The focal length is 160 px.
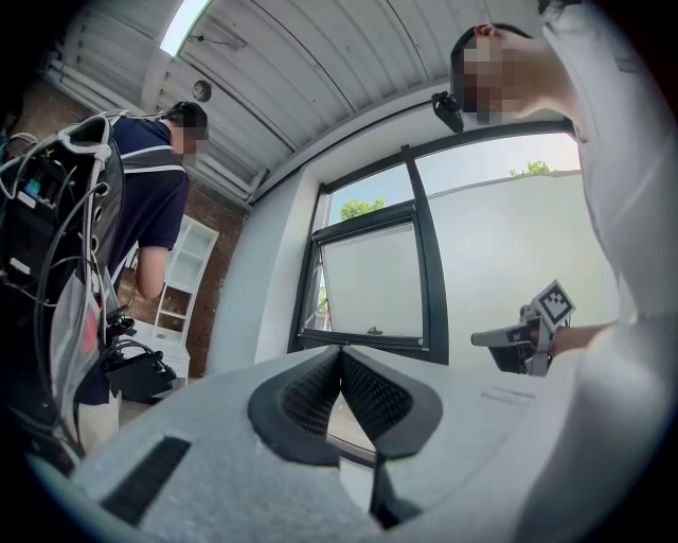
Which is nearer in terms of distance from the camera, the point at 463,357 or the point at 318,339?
the point at 463,357

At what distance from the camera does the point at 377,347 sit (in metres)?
0.756

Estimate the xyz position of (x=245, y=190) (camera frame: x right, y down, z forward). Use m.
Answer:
(-1.128, -0.947, 1.637)

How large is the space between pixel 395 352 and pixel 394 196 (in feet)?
3.651

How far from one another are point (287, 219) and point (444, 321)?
123.8 centimetres

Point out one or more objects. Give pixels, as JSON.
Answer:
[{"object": "black-framed window", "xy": [371, 277]}]

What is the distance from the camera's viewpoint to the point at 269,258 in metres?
1.140

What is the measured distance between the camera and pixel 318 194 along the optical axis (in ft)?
5.191

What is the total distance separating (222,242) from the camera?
1.701 m

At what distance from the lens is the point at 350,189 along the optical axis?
1.555 meters

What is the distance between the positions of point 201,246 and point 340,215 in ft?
4.760

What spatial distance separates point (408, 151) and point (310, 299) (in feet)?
4.867

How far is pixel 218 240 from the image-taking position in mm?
1656

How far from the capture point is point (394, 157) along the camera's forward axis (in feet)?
4.133

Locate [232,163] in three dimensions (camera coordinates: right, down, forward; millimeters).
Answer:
(-1409, -1391, 1645)

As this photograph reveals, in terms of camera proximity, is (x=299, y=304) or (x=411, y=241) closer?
(x=411, y=241)

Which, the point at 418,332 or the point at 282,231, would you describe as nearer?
the point at 418,332

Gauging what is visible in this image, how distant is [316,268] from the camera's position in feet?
4.372
